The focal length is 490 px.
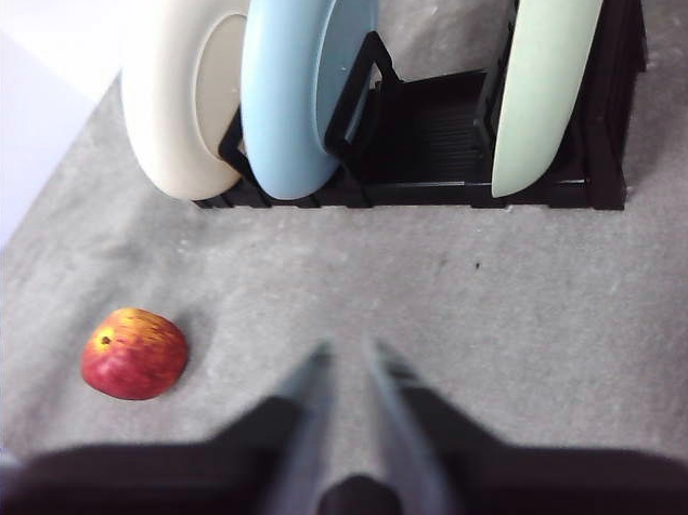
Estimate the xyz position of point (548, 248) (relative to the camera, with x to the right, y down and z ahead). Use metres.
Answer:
(0.124, -0.006, 0.295)

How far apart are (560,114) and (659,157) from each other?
0.381ft

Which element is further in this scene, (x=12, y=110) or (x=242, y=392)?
(x=12, y=110)

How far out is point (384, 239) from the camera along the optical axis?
0.367 meters

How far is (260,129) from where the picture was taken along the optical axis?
27.8cm

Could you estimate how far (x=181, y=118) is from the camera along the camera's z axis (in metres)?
0.360

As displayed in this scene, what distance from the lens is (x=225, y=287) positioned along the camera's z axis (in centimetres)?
44.1

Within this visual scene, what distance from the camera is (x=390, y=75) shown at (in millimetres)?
400

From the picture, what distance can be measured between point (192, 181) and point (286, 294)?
0.391ft

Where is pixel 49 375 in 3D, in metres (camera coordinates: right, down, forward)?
(-0.312, 0.126, 0.526)

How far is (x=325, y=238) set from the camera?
15.83 inches

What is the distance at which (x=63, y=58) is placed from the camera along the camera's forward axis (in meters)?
0.808

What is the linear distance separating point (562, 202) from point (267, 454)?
0.280 metres

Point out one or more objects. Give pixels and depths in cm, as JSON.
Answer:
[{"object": "sage green plate", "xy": [544, 84], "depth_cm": 19.1}, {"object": "red apple", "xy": [134, 353], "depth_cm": 37.7}, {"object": "yellow plate", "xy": [170, 95], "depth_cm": 34.6}, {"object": "light blue plate", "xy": [289, 95], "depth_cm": 27.5}, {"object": "black plate rack", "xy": [430, 139], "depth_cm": 38.6}]

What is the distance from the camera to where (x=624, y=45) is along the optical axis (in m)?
0.260

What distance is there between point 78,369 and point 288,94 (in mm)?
389

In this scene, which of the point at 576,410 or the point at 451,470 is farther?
the point at 576,410

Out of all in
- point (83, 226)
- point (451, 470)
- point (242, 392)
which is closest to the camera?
point (451, 470)
